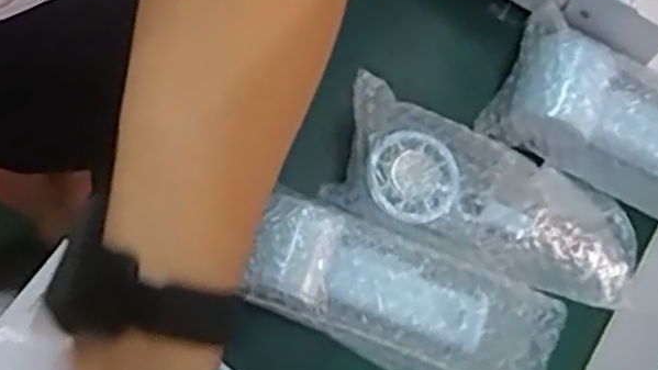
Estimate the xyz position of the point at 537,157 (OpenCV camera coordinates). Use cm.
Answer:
(13.9, -2.0, 55.9)

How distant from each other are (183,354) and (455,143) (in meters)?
0.251

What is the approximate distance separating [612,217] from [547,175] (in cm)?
5.2

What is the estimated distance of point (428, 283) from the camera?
49.4 cm

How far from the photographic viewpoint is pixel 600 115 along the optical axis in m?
0.517

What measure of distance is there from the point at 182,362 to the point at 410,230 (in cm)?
20.9

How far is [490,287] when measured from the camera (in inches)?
19.46

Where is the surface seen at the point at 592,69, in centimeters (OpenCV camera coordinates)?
(16.6, -7.5, 52.4)

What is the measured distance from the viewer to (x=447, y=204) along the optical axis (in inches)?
19.58

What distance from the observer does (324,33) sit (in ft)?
1.069

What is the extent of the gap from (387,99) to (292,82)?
0.193m

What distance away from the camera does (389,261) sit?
0.492 meters

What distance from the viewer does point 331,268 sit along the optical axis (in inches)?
19.16

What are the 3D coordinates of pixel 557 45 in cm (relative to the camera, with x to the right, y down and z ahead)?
(14.6, -9.1, 52.9)

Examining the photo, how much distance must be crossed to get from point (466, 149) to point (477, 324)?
0.105 m

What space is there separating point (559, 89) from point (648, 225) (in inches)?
4.38

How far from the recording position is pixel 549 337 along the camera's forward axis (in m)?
0.488

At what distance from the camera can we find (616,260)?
1.728ft
